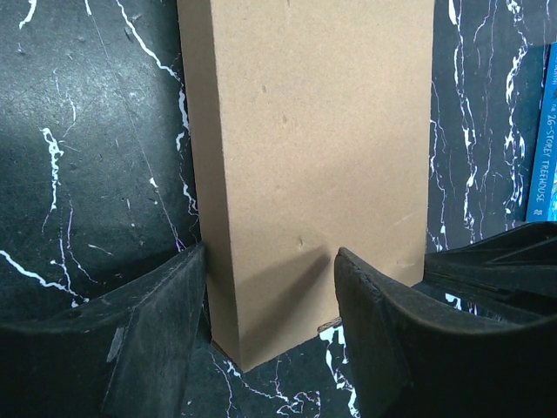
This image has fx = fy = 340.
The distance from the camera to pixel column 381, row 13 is 15.2cm.
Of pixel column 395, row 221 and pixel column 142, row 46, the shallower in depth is pixel column 142, row 46.
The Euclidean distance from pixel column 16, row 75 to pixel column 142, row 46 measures 4.2cm.
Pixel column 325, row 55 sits 13.7cm from the camera.
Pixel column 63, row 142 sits 11.5cm from the camera.
